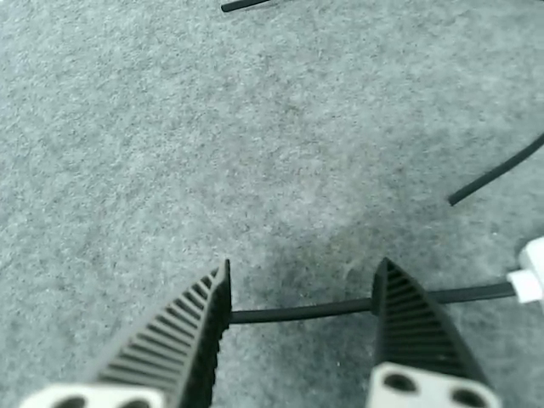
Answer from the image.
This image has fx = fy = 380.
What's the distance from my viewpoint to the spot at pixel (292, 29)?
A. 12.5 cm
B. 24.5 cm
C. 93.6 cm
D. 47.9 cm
B.
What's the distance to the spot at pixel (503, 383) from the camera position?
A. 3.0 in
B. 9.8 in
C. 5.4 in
C.
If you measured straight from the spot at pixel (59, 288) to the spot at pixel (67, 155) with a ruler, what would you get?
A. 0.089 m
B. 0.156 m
A.
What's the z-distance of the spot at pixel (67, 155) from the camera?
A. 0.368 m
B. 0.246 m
B.
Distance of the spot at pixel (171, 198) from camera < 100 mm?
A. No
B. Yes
A.
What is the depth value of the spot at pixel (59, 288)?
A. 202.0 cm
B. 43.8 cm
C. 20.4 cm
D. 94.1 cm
C.
